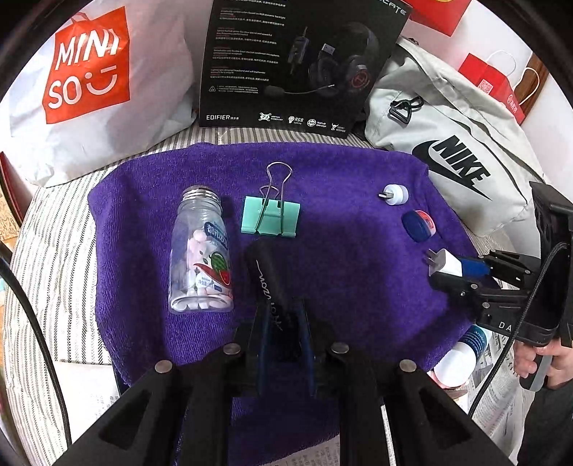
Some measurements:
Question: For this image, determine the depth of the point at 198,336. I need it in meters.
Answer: Around 0.115 m.

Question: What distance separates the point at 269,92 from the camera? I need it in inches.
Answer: Roughly 8.7 in from the viewpoint.

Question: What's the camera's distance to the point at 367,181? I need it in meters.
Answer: The depth is 0.235 m.

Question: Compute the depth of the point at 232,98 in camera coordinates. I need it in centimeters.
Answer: It's 21.6 cm away.

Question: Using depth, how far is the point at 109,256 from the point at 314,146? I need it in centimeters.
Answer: Somewhere around 18.8 cm.

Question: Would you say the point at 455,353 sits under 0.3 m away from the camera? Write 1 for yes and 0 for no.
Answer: 1

